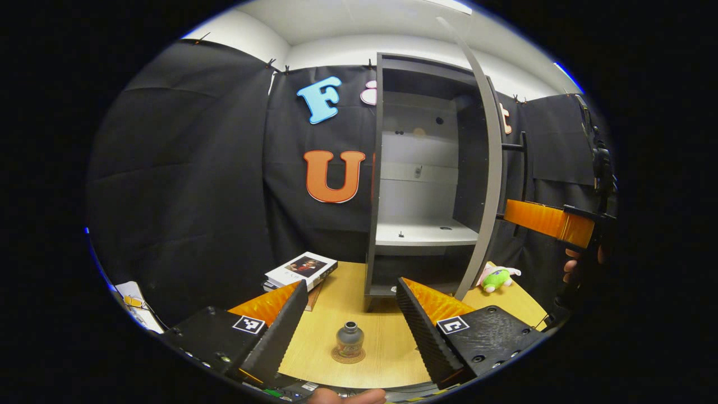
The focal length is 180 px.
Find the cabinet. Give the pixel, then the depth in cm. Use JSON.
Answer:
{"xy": [429, 185], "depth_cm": 66.4}

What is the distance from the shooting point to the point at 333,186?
87.7cm

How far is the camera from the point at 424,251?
695 millimetres

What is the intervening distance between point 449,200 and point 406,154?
0.903ft

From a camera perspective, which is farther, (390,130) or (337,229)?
(337,229)

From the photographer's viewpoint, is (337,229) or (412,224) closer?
(412,224)

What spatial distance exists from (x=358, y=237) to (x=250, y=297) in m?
0.798

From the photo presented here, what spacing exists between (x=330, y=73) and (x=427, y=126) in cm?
70.0

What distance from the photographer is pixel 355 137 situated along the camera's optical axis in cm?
84.3

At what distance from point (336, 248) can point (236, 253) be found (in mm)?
548

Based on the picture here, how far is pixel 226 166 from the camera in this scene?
0.668m

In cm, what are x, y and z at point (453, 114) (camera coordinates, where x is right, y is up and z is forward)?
(41.2, 43.8, 59.5)

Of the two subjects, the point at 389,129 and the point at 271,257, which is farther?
the point at 271,257

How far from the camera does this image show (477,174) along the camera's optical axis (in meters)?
0.490

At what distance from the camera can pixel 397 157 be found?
2.135 feet

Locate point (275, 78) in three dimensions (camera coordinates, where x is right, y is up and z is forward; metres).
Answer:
(-0.506, 0.889, 0.758)

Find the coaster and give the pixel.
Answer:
(348,361)

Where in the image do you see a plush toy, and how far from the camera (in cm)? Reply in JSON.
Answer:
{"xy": [496, 276], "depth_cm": 50.0}

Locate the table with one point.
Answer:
[387, 342]

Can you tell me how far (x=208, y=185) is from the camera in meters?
0.594

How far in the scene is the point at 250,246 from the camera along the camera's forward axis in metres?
0.830
